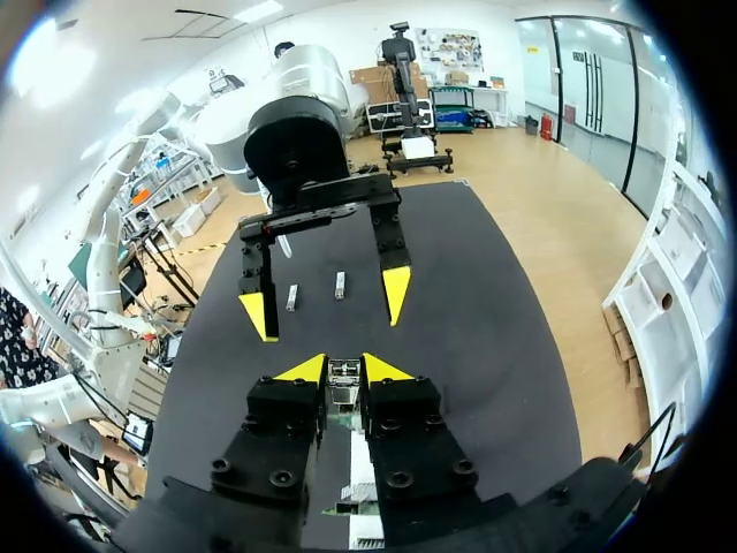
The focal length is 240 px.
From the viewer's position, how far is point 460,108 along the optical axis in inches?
109.52

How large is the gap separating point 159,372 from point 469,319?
132.8 cm

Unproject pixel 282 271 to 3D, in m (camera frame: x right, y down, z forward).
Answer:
(-0.144, 0.006, 0.490)

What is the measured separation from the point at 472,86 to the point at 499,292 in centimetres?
402.7

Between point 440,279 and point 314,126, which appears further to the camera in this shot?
point 440,279

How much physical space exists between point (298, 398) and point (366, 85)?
3.576m

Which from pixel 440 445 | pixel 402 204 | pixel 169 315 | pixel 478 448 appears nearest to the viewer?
pixel 440 445

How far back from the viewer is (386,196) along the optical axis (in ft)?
0.565

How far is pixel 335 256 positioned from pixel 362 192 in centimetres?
31.7

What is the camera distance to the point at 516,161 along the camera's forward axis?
2098 mm

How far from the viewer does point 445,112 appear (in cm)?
279.8

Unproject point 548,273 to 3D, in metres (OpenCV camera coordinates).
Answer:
(1.188, 0.033, 1.121)

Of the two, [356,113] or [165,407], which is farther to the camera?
[356,113]

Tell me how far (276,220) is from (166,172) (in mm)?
3426

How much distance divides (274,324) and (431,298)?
0.880 feet

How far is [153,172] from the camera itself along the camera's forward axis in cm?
310.3

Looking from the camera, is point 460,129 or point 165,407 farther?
point 460,129

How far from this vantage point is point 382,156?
8.487 feet

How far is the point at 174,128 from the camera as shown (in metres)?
0.374

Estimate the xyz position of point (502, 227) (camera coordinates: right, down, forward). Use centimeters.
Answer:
(106.4, -28.9, 147.3)

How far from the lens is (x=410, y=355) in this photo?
0.314 metres

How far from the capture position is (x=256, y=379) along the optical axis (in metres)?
0.329

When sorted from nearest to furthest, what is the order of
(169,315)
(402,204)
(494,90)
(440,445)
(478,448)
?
(440,445), (478,448), (402,204), (169,315), (494,90)
